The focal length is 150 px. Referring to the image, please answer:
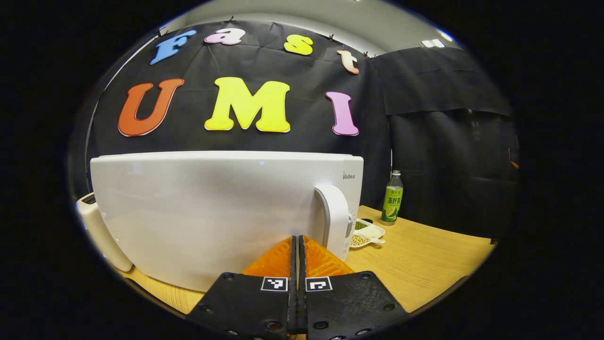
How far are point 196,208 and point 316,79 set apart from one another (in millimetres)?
800

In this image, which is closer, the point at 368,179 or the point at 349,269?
the point at 349,269

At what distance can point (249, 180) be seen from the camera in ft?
0.406

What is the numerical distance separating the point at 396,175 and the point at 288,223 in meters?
0.408

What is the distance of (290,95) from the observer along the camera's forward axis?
583 millimetres

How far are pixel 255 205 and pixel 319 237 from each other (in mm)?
84

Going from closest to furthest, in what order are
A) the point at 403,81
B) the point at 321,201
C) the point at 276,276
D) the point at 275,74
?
1. the point at 276,276
2. the point at 321,201
3. the point at 275,74
4. the point at 403,81

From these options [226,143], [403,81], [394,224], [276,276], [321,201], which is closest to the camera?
[276,276]

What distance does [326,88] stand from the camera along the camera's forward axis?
0.652 metres

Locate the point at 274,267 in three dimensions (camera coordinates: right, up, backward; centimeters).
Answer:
(-1.9, -7.7, -8.7)

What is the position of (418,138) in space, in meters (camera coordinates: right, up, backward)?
(0.699, 0.229, -0.672)

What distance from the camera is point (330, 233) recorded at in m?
0.129

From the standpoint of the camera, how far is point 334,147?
664mm

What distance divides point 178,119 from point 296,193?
1.788 feet

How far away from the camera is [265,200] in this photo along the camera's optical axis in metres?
0.131

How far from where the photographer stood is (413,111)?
659 mm

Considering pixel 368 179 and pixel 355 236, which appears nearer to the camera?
pixel 355 236

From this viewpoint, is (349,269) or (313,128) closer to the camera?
(349,269)

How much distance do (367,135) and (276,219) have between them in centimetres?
80.0

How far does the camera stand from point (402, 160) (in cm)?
77.8

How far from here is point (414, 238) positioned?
0.984 feet

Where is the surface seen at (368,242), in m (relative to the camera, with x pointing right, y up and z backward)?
(0.165, -0.194, -0.303)

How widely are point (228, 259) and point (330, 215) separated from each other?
0.119 meters
